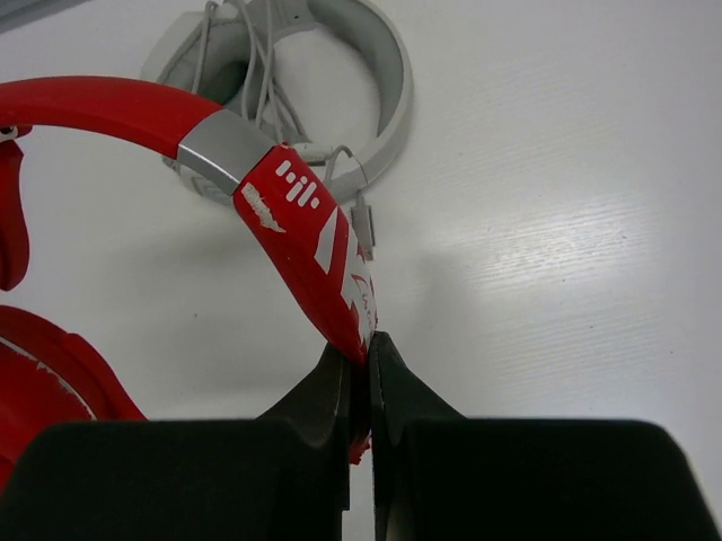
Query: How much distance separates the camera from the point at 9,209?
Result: About 13.0 cm.
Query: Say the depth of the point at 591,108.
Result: About 35.7 cm.
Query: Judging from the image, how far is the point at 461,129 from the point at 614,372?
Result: About 23.5 cm.
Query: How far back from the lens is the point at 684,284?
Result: About 34.4 cm.
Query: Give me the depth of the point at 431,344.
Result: About 37.9 cm.
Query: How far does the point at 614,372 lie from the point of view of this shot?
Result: About 35.3 cm.
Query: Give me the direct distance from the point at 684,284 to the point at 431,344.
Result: About 20.4 cm.
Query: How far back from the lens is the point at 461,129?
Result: About 37.5 cm.
